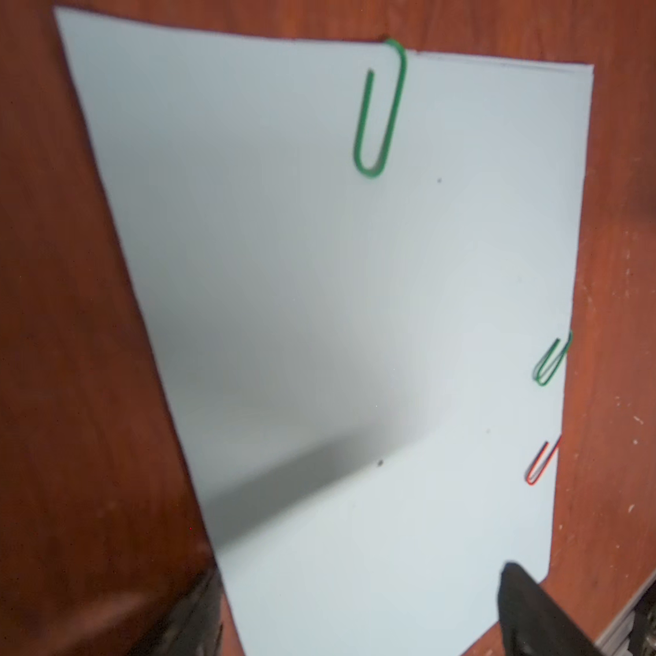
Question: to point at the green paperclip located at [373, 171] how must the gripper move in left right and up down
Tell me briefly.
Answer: 0.2 cm right and 8.3 cm up, then it's aligned.

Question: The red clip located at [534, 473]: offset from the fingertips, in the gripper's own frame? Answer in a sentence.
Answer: Using the gripper's own axes, the move from the fingertips to the red clip located at [534, 473] is 7.5 cm right, 3.1 cm down and 6.9 cm forward.

